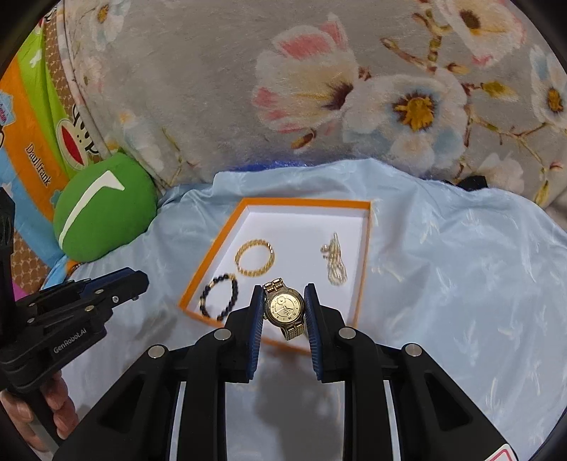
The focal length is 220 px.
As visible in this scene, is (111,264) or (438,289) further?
(111,264)

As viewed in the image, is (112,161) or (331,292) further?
(112,161)

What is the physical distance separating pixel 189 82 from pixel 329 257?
37.6 cm

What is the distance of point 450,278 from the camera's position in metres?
0.211

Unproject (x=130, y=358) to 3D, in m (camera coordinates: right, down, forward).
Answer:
(-0.210, 0.164, 0.211)

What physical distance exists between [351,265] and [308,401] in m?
0.163

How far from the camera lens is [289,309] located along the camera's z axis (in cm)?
11.4

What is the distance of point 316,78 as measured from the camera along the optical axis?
0.254 metres

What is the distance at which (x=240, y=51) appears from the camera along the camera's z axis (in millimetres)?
236

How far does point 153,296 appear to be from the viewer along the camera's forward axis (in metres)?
0.292

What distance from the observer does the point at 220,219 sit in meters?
0.391

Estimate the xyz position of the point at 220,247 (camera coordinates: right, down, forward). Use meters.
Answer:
(-0.095, 0.013, 0.315)

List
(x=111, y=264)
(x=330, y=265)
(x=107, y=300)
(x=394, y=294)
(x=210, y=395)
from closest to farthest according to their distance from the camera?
(x=210, y=395), (x=107, y=300), (x=394, y=294), (x=330, y=265), (x=111, y=264)

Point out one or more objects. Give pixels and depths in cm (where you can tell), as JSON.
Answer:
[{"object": "gold watch", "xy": [285, 307], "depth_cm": 11.5}, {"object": "grey floral blanket", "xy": [319, 89], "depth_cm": 26.8}, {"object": "dark beaded bracelet", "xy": [219, 296]}, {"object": "gold chain bracelet", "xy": [254, 257]}]

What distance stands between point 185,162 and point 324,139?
32.0 centimetres

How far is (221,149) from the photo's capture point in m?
0.409

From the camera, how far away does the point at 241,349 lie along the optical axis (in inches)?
2.83

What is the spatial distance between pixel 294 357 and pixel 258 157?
1.174ft
